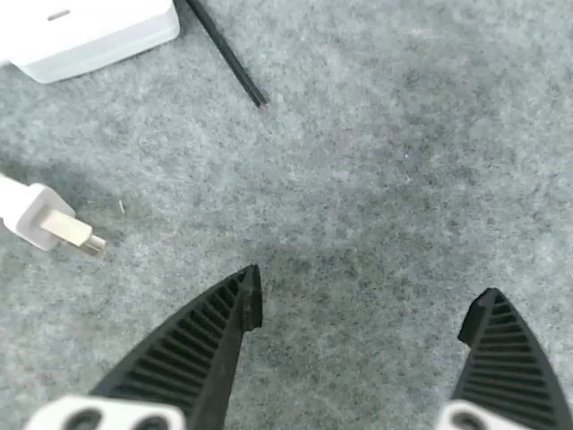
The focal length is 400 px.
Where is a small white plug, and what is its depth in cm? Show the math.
Location: (34, 212)
Edge pixels: (32, 243), (60, 198)
Apparent span = sqrt((60 - 32)^2 + (243 - 198)^2) = 53 px
Physical span: about 1.5 cm
Depth = focal length * physical span / apparent span = 400 * 1.5 / 53 = 11.3 cm
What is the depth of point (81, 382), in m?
0.126
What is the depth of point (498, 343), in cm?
9.6
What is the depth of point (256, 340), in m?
0.135
